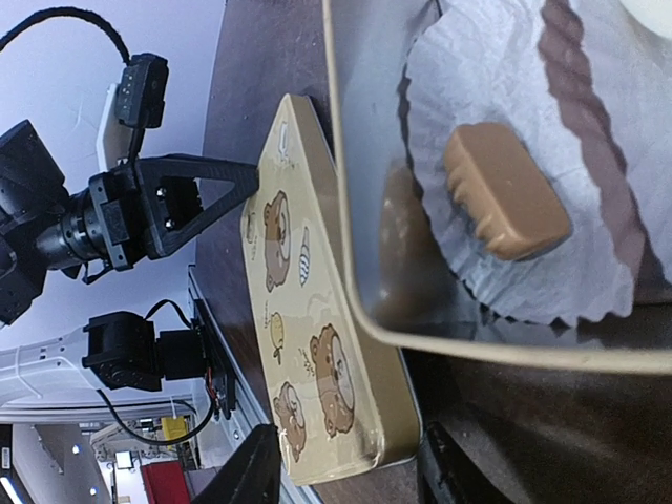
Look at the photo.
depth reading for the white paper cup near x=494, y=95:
7.9 centimeters
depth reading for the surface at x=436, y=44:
9.0 centimeters
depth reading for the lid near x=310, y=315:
14.2 centimeters
